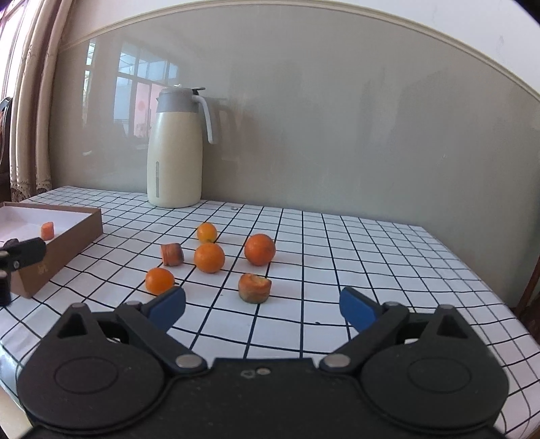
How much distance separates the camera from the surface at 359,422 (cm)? 3.7
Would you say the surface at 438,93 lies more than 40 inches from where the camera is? Nope.
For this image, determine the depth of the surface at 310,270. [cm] 34.4
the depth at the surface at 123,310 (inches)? 3.1
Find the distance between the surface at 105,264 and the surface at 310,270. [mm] 288
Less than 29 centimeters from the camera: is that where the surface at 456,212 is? Nope.
